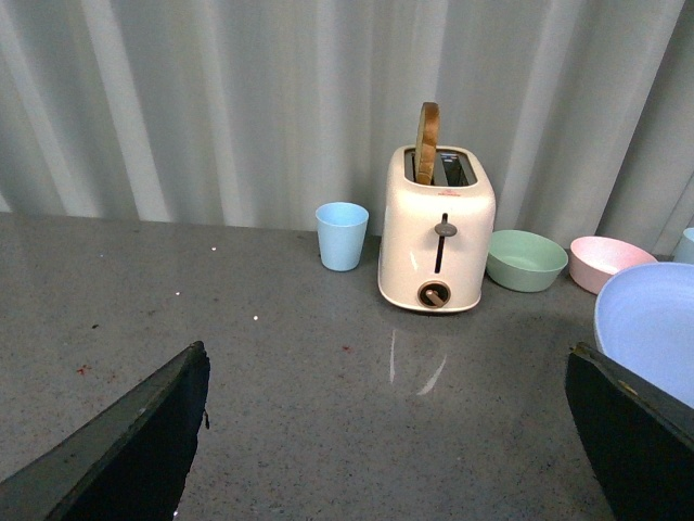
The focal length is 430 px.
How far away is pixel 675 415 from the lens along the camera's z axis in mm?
73

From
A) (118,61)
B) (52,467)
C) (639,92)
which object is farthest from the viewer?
(118,61)

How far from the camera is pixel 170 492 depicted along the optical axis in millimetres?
83

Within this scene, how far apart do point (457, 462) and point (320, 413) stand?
5.27 inches

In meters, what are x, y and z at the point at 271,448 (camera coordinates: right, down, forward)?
(-0.067, 0.163, 0.388)

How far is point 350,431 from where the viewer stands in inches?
15.97

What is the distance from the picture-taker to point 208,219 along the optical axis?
788 millimetres

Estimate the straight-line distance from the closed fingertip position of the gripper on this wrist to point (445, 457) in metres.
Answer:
0.330

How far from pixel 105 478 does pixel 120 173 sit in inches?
31.66

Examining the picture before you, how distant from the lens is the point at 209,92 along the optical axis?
63.4cm

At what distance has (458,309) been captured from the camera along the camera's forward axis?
0.547 metres

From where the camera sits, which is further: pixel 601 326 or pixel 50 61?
pixel 50 61

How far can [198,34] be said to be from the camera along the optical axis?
1.944ft

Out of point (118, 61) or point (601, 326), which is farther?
point (118, 61)

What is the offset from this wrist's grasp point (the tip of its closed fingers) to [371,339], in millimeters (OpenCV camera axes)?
(21, 65, 417)

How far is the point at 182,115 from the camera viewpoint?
69.1 centimetres

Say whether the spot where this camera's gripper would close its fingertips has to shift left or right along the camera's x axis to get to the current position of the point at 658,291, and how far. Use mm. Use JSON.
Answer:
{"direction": "right", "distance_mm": 271}

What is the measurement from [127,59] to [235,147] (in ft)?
0.618

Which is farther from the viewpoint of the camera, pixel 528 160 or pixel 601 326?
pixel 528 160

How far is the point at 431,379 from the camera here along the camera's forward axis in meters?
0.466

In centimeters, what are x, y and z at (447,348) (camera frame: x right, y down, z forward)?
(11.8, 9.6, 50.8)

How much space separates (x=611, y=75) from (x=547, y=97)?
0.080 metres

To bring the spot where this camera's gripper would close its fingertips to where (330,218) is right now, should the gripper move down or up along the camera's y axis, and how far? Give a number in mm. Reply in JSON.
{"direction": "up", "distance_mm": 94}

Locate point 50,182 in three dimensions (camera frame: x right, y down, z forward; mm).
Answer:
(-532, -151, 771)

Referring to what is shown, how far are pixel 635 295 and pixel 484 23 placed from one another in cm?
41.4

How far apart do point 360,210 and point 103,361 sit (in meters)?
0.388

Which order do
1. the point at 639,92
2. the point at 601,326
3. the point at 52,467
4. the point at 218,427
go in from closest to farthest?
1. the point at 52,467
2. the point at 601,326
3. the point at 218,427
4. the point at 639,92
